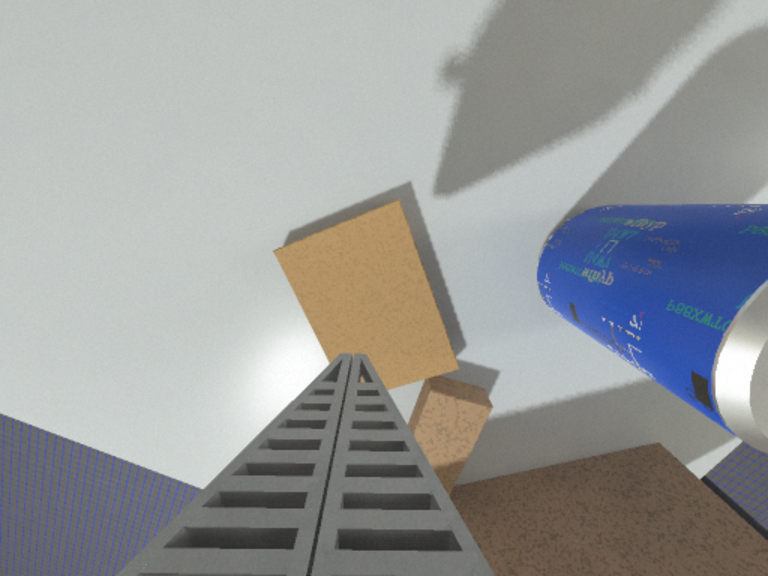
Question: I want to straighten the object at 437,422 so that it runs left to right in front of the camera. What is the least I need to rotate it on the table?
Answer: 74°.

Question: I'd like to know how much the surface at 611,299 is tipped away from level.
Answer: 90°.

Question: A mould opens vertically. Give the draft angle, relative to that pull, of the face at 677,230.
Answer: 0°.

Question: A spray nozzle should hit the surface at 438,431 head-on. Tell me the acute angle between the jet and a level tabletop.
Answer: 90°.

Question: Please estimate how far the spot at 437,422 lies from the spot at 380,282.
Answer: 4.1 inches.

